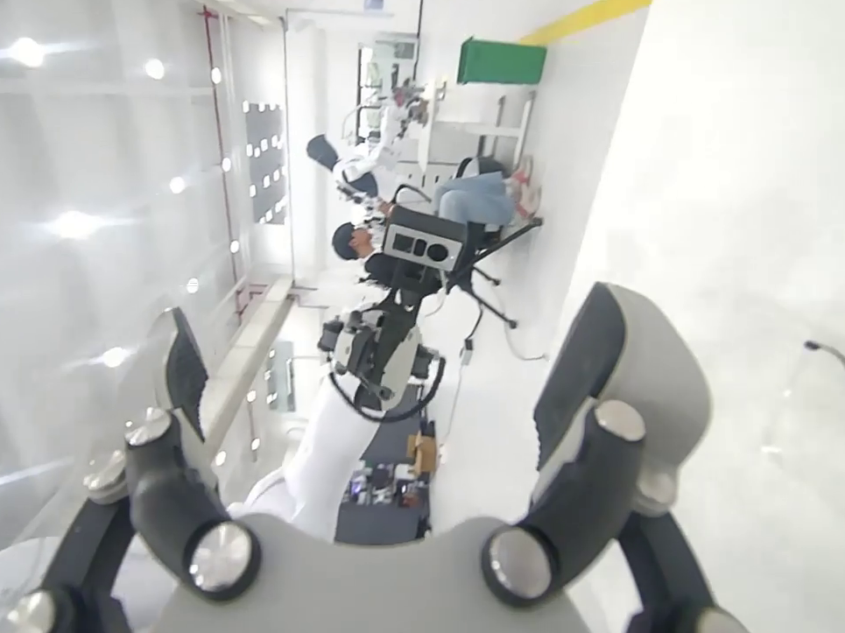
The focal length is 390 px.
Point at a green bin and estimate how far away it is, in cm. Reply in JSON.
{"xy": [498, 63], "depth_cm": 222.5}
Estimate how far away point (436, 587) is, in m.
0.06
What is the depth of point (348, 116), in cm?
611.3
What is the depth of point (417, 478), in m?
4.33
